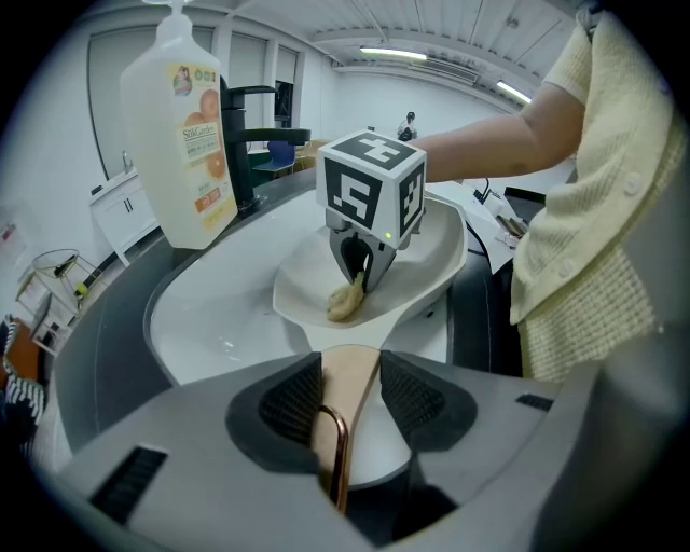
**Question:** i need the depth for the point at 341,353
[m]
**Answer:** 0.109 m or so.

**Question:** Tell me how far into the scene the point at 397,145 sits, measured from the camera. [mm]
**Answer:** 109 mm, roughly.

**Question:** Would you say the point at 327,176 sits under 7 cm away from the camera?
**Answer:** Nope.

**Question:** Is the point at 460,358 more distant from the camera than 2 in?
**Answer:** Yep.

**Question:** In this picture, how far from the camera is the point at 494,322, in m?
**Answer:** It's roughly 0.152 m from the lens.

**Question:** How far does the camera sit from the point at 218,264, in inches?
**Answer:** Around 7.5 in.

